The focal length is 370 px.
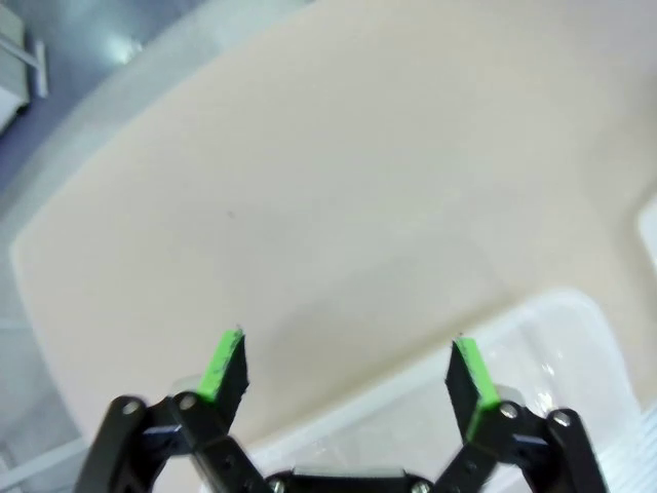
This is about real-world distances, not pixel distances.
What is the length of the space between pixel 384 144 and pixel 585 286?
0.779 ft

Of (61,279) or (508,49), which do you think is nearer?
(508,49)

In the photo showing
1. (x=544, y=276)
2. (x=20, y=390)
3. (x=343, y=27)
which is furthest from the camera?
(x=20, y=390)

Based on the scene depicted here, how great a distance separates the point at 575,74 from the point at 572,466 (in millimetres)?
403

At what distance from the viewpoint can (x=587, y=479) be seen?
6.2 cm

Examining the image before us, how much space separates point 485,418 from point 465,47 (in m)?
0.36

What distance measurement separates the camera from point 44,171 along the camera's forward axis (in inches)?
53.61

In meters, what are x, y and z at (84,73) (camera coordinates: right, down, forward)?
(-1.167, -0.854, 1.367)

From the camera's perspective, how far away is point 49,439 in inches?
51.98

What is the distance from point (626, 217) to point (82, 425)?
663 mm

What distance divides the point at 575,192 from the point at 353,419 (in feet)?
0.99

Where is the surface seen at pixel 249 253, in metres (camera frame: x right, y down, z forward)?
(-0.073, 0.001, 0.342)

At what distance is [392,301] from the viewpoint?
32.1 centimetres

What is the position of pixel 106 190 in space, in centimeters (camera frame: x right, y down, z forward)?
(-25.6, -7.1, 37.3)

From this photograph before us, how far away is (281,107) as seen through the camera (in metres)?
0.35

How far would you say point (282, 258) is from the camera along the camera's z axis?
33.7 cm

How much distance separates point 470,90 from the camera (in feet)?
1.06

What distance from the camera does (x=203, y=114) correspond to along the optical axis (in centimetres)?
36.1

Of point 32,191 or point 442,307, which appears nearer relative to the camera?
point 442,307

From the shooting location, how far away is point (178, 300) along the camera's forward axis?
1.144 feet

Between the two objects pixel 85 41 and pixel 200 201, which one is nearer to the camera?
pixel 200 201

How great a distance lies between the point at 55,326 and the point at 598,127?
66.6cm

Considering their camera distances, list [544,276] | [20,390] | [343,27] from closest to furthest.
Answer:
[544,276] < [343,27] < [20,390]
